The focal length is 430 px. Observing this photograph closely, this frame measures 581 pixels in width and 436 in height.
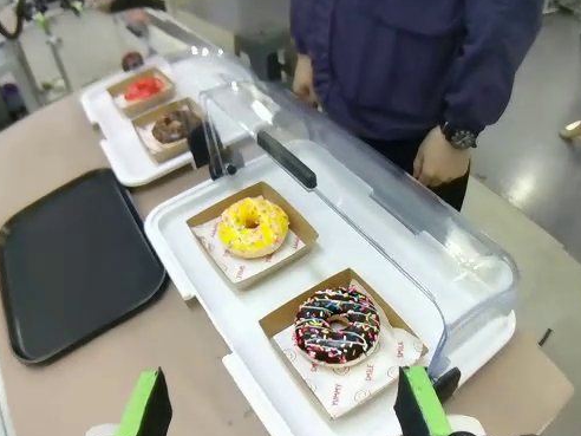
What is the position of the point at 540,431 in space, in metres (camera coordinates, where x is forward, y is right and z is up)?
(0.365, 0.270, -0.230)

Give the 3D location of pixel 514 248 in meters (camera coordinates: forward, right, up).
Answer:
(1.551, 0.899, -0.115)

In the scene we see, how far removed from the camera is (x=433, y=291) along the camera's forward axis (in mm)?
308

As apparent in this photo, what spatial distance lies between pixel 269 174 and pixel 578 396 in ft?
4.083

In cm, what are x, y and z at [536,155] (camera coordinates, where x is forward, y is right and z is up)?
(193.7, 126.6, 34.0)

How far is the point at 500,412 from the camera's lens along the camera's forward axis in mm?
387

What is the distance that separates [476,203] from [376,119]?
1.189 meters

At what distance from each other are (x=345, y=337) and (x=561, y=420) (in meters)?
1.137

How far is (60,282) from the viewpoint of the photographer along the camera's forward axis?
1.872ft

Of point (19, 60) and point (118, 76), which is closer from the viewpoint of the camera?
point (118, 76)

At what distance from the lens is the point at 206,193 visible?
64.2 centimetres

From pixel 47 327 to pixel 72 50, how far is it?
3.440 metres

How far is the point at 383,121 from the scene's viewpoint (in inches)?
29.39

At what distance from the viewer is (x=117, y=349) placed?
490mm

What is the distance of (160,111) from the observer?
82.3 cm

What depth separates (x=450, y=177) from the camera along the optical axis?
28.80 inches

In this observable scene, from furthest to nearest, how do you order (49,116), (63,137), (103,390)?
(49,116) → (63,137) → (103,390)

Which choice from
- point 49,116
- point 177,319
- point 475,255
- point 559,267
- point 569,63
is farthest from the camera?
point 569,63

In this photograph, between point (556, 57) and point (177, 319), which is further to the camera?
point (556, 57)

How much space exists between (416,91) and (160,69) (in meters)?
0.612

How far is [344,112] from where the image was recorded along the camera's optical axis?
78.8cm

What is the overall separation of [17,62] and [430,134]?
2269 millimetres
